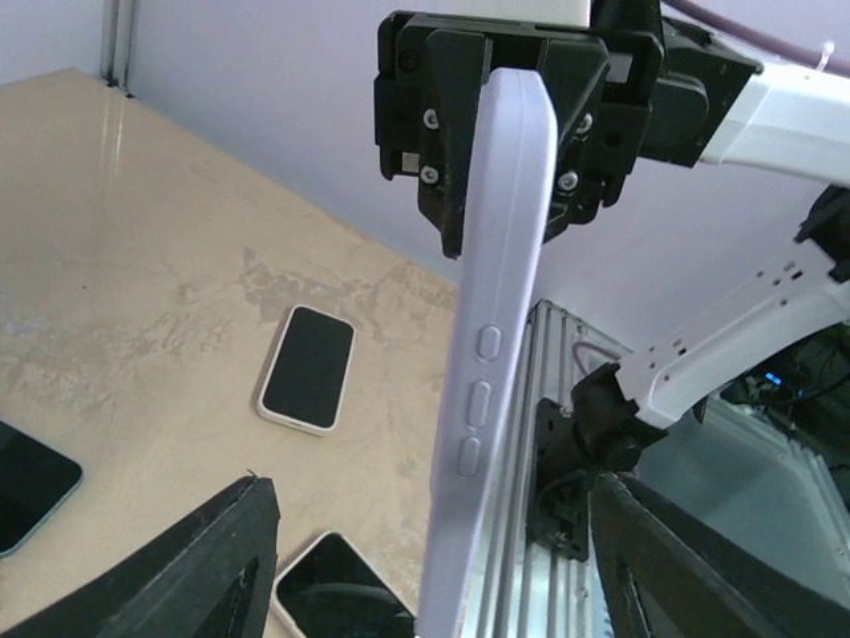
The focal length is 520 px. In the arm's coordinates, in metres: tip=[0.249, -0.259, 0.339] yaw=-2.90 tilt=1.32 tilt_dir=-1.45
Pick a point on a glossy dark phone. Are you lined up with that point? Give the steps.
Glossy dark phone: at (328, 592)
Spot straight below the gripper: below the image
Offset right in the image ~ 0.063 m
Offset up in the image ~ 0.105 m
Image right, in the arm's axes = (cos(yaw), sin(yaw)) = (cos(-2.90), sin(-2.90)) = (-0.971, -0.239)
Image up, in the arm's axes = (-sin(yaw), cos(yaw)) = (0.239, -0.971)
Move = offset right * image right + offset up * image up = 0.063 * (-0.971, -0.239) + 0.105 * (0.239, -0.971) = (-0.036, -0.117) m
New position = tip + move = (0.249, -0.259) + (-0.036, -0.117) = (0.213, -0.376) m
Length of the move = sqrt((-0.036)**2 + (-0.117)**2) = 0.122 m
Lined up (within 0.02 m)? 0.122 >= 0.02, so no
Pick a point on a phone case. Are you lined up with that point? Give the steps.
Phone case: at (275, 418)
Spot straight below the gripper: below the image
Offset right in the image ~ -0.007 m
Offset up in the image ~ 0.243 m
Image right, in the arm's axes = (cos(yaw), sin(yaw)) = (cos(-2.90), sin(-2.90)) = (-0.971, -0.239)
Image up, in the arm's axes = (-sin(yaw), cos(yaw)) = (0.239, -0.971)
Move = offset right * image right + offset up * image up = -0.007 * (-0.971, -0.239) + 0.243 * (0.239, -0.971) = (0.065, -0.234) m
New position = tip + move = (0.249, -0.259) + (0.065, -0.234) = (0.314, -0.493) m
Length of the move = sqrt(0.065**2 + (-0.234)**2) = 0.243 m
Lined up (within 0.02 m)? 0.243 >= 0.02, so no
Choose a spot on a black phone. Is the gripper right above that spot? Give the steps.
Black phone: at (302, 391)
Spot straight below the gripper: below the image
Offset right in the image ~ 0.010 m
Offset up in the image ~ 0.278 m
Image right, in the arm's axes = (cos(yaw), sin(yaw)) = (cos(-2.90), sin(-2.90)) = (-0.971, -0.239)
Image up, in the arm's axes = (-sin(yaw), cos(yaw)) = (0.239, -0.971)
Move = offset right * image right + offset up * image up = 0.010 * (-0.971, -0.239) + 0.278 * (0.239, -0.971) = (0.057, -0.272) m
New position = tip + move = (0.249, -0.259) + (0.057, -0.272) = (0.306, -0.531) m
Length of the move = sqrt(0.057**2 + (-0.272)**2) = 0.278 m
Lined up (within 0.02 m)? 0.278 >= 0.02, so no
